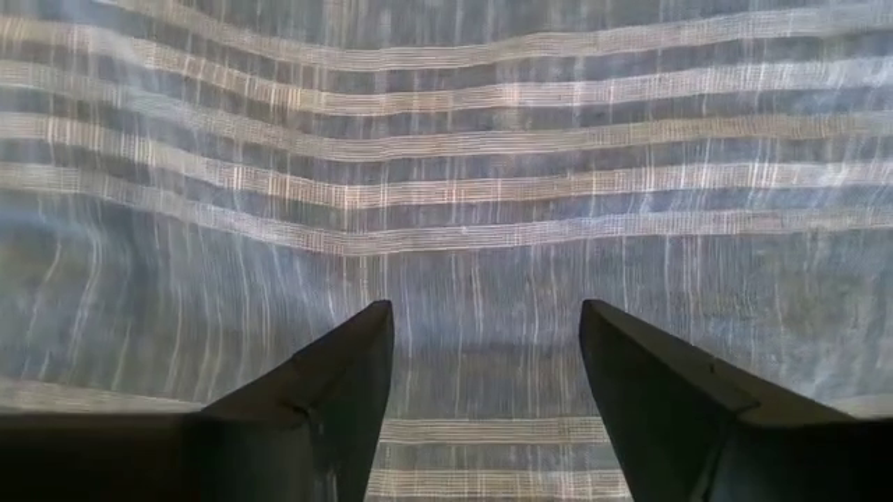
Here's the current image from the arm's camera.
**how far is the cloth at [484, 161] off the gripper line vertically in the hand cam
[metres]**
up: 0.029

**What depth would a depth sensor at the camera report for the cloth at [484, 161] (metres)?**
0.163

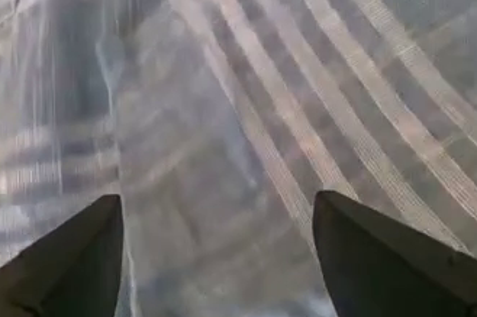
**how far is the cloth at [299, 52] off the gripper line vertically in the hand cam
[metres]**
up: 0.024

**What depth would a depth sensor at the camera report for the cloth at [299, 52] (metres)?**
0.183

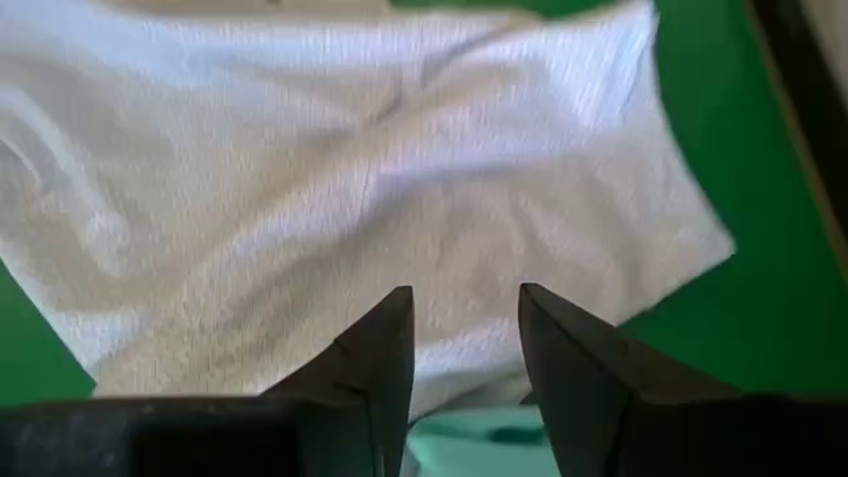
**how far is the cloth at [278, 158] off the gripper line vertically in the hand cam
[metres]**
up: 0.010

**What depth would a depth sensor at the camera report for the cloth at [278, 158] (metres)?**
0.265

